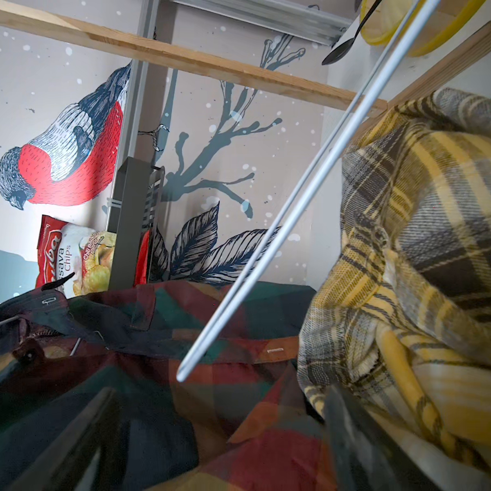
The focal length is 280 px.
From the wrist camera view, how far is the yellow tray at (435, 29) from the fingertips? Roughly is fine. around 45 cm
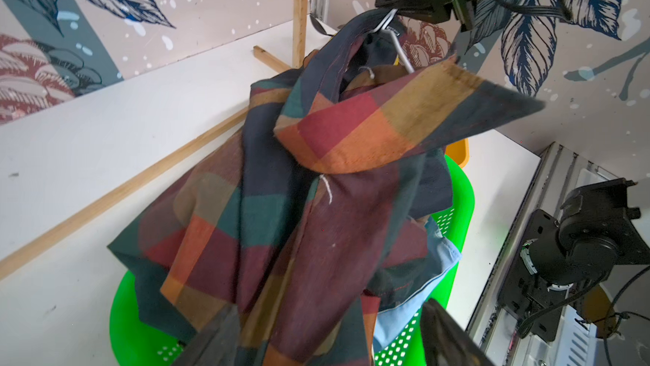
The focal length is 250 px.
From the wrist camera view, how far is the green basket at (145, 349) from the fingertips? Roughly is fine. around 20 cm
